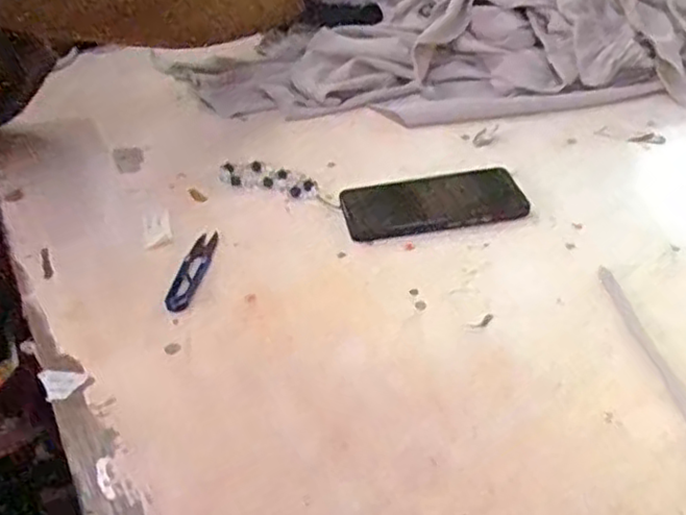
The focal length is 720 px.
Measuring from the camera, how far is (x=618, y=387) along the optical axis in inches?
18.93

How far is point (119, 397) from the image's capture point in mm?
500

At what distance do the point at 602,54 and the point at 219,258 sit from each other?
0.502 meters

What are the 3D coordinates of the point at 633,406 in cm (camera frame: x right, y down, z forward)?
(18.9, 9.7, 46.9)

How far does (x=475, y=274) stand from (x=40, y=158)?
21.11 inches

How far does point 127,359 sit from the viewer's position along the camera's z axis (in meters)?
0.532

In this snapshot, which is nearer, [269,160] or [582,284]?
[582,284]

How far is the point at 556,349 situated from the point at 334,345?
160mm

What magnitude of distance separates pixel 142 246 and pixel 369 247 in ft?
0.662

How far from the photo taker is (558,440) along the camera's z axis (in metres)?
0.450

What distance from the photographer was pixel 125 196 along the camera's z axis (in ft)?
2.404

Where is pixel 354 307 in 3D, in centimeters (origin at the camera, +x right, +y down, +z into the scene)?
(0.9, 3.9, 56.2)

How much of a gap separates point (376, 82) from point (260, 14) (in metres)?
0.252

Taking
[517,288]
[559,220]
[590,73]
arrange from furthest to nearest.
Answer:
[590,73] > [559,220] > [517,288]

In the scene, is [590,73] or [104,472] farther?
[590,73]

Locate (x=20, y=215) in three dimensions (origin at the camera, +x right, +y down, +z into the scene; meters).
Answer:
(-0.319, -0.042, 0.711)

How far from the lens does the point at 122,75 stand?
0.951 m

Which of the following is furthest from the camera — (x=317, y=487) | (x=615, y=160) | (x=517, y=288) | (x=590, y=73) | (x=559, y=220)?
(x=590, y=73)

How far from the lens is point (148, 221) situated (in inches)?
26.42

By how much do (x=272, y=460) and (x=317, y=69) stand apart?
54.6 centimetres

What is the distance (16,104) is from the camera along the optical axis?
83.6 cm

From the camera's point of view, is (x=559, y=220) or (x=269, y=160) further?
(x=269, y=160)

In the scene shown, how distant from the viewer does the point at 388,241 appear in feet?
2.060
